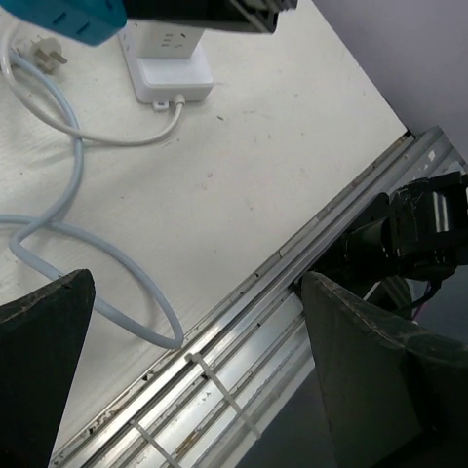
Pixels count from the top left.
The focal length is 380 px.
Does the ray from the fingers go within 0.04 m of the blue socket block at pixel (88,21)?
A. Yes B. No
B
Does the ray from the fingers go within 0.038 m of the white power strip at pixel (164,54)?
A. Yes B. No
B
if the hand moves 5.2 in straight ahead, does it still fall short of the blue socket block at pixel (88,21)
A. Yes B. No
B
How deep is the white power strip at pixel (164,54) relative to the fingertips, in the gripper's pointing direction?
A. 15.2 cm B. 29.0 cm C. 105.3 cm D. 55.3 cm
B
